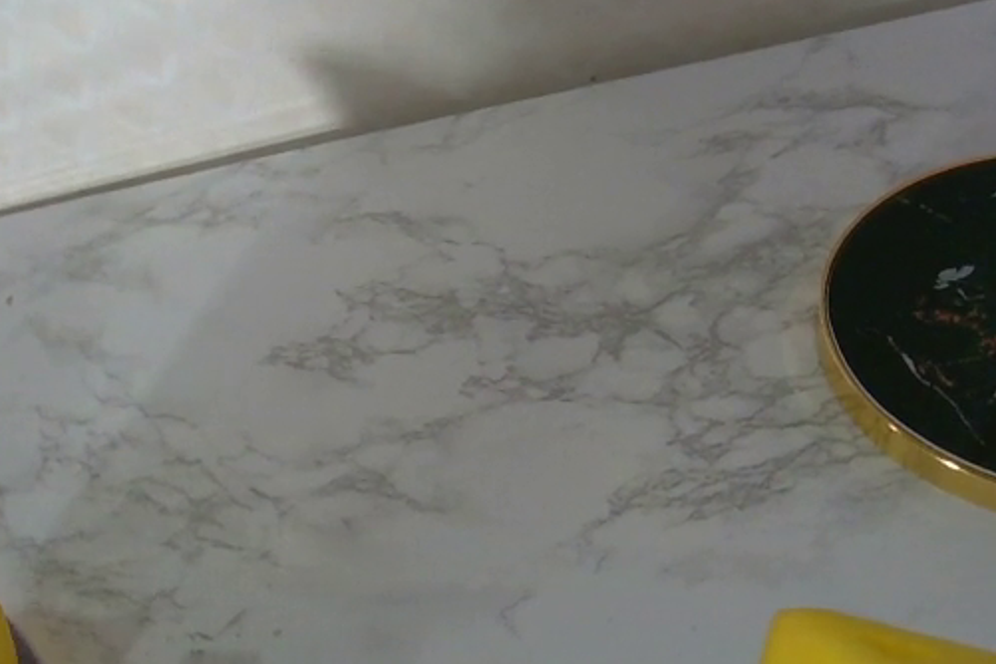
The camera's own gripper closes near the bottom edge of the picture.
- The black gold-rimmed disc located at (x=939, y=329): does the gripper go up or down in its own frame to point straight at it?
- Down.
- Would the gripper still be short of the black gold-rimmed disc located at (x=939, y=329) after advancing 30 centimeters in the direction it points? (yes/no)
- No.
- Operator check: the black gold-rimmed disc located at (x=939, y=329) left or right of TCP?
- Right.
